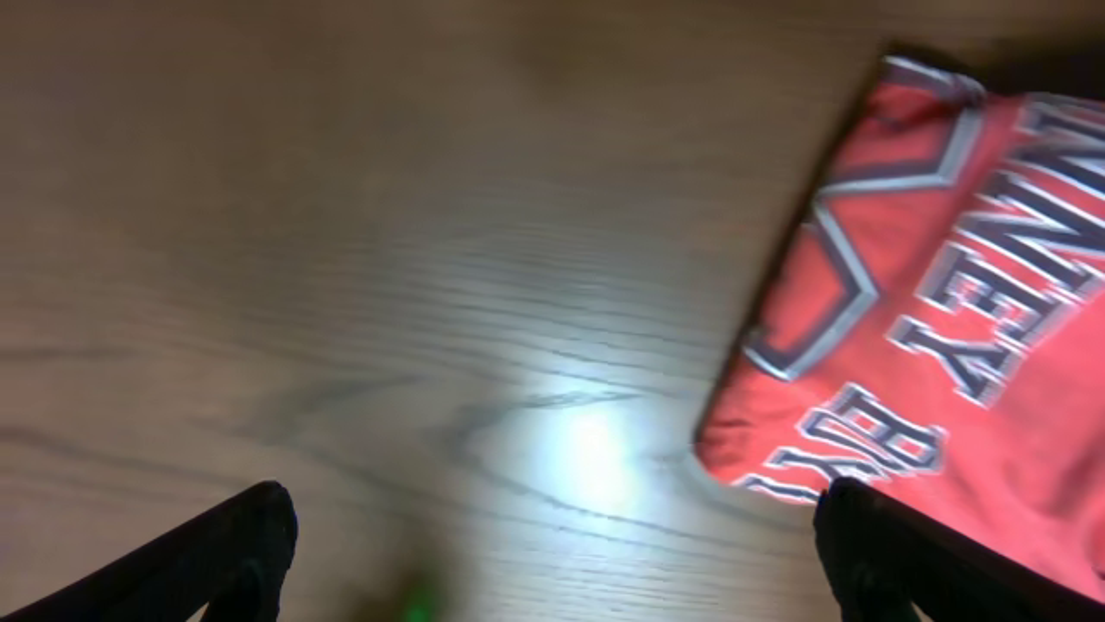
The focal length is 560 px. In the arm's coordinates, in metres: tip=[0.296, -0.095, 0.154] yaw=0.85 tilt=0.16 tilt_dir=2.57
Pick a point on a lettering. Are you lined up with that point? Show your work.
Lettering: at (993, 296)
Going straight down, the gripper lands at: (563, 278)
Offset right in the picture ~ 0.148 m
Offset up in the picture ~ 0.010 m (as if seen from straight overhead; perspective puts the point's pixel below the landing spot)
Picture right, in the arm's axes = (cos(yaw), sin(yaw)) = (cos(0.85), sin(0.85)) = (0.660, 0.751)
Picture up, in the arm's axes = (-sin(yaw), cos(yaw)) = (-0.751, 0.660)
Move = offset right * picture right + offset up * picture up = 0.148 * (0.660, 0.751) + 0.010 * (-0.751, 0.660) = (0.090, 0.118) m
New position = tip + move = (0.296, -0.095) + (0.090, 0.118) = (0.386, 0.023) m
Distance to move = sqrt(0.090**2 + 0.118**2) = 0.148 m
Lined up (within 0.02 m)? 0.148 >= 0.02, so no
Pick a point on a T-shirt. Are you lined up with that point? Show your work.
T-shirt: at (985, 329)
Going straight down, the gripper lands at: (563, 278)
Offset right in the picture ~ 0.149 m
Offset up in the picture ~ -0.003 m
Picture right, in the arm's axes = (cos(yaw), sin(yaw)) = (cos(0.85), sin(0.85)) = (0.660, 0.751)
Picture up, in the arm's axes = (-sin(yaw), cos(yaw)) = (-0.751, 0.660)
Move = offset right * picture right + offset up * picture up = 0.149 * (0.660, 0.751) + (-0.003) * (-0.751, 0.660) = (0.101, 0.110) m
New position = tip + move = (0.296, -0.095) + (0.101, 0.110) = (0.397, 0.015) m
Distance to move = sqrt(0.101**2 + 0.110**2) = 0.149 m
Lined up (within 0.02 m)? 0.149 >= 0.02, so no
